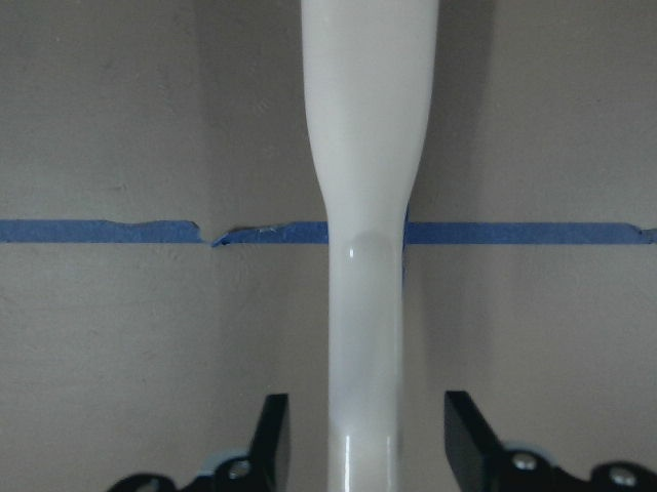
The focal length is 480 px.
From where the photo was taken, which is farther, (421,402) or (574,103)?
(421,402)

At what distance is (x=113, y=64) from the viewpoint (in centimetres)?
17.8

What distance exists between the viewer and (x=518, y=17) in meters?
0.176

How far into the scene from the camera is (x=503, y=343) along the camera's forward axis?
220mm

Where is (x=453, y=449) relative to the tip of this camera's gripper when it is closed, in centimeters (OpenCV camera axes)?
(2.4, 0.2, -1.9)

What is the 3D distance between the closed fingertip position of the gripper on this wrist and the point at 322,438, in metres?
0.084

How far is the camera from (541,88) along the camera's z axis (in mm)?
185

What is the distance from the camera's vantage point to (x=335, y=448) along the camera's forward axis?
0.491 ft

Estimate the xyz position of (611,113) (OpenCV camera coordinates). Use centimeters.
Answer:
(11.2, -5.4, 18.9)

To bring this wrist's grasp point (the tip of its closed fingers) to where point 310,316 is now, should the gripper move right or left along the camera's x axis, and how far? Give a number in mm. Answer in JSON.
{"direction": "left", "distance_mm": 21}

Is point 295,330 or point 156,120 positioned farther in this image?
point 295,330

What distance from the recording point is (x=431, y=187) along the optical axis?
0.195 m

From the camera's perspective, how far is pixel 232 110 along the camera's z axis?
185mm

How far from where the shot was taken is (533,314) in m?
0.216

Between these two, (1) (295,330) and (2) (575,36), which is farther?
(1) (295,330)

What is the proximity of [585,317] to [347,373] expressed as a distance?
132 mm

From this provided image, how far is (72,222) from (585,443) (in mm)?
264

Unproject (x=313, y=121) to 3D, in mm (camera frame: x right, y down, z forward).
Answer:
(-5, -38, 142)

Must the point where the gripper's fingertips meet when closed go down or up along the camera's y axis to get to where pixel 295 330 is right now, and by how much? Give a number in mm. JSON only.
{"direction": "up", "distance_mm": 20}

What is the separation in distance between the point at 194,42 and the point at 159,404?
0.161 meters

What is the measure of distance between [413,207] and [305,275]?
0.054 meters

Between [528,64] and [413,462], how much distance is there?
19.2cm

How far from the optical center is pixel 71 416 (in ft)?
0.742

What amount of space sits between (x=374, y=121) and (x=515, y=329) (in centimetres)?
13.1

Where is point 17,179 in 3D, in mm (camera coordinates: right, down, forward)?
(-125, -27, 191)
